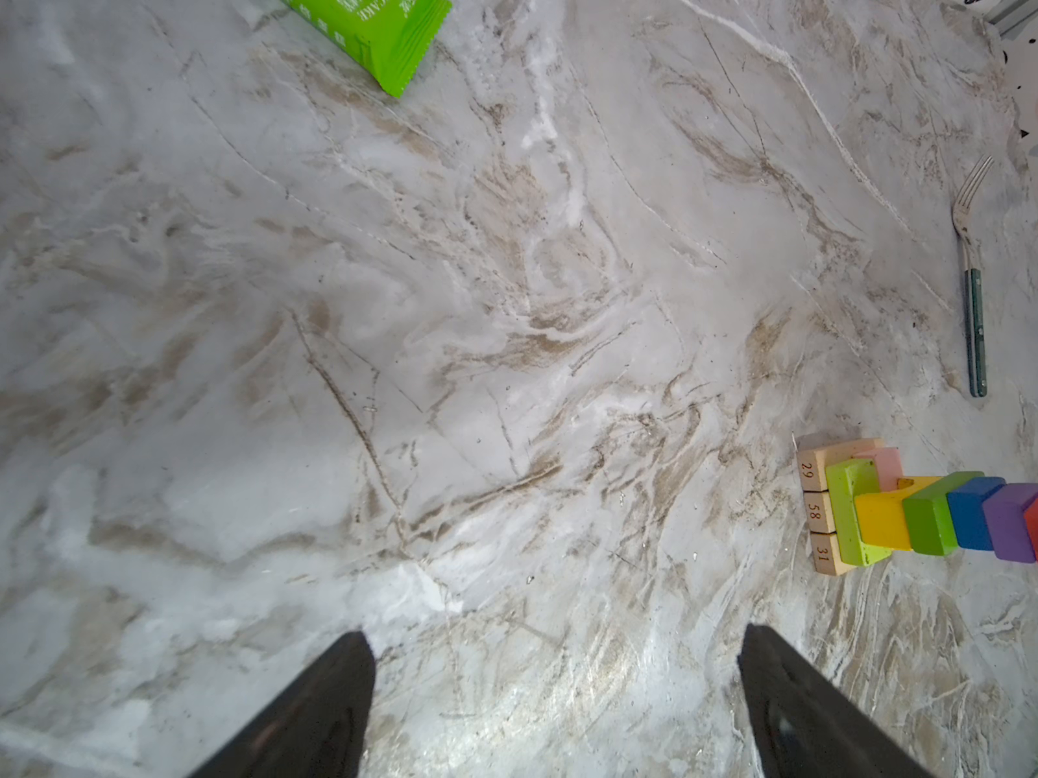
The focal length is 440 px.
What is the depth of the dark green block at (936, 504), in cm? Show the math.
Physical size ≈ 4.7 cm
Edge pixels: (920, 553), (946, 476)
Size in the image = sqrt((946 - 920)^2 + (553 - 476)^2) = 81 px
Distance = focal length * physical size / size in the image = 440 * 4.7 / 81 = 25.5 cm
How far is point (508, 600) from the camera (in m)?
0.212
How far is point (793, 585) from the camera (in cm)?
28.8
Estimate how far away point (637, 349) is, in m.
0.259
